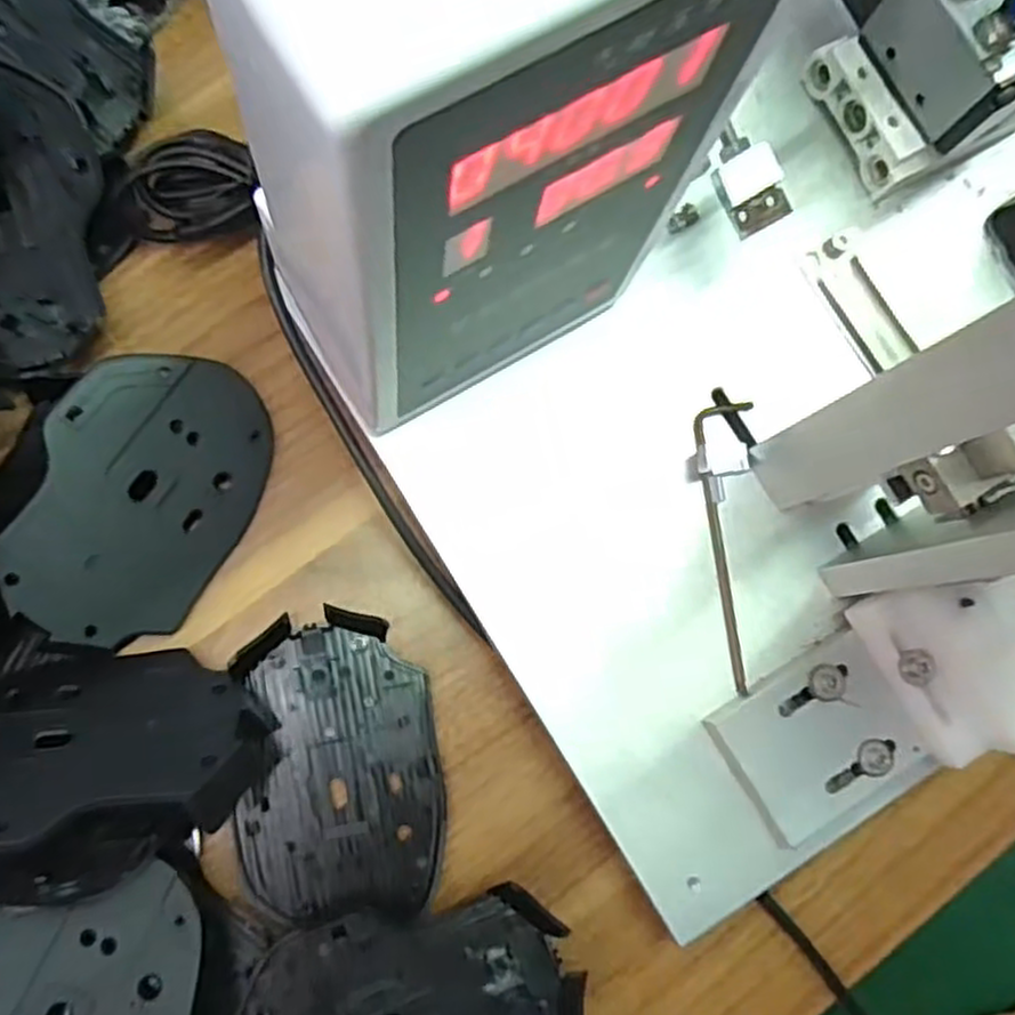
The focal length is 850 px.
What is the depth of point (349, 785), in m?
0.306
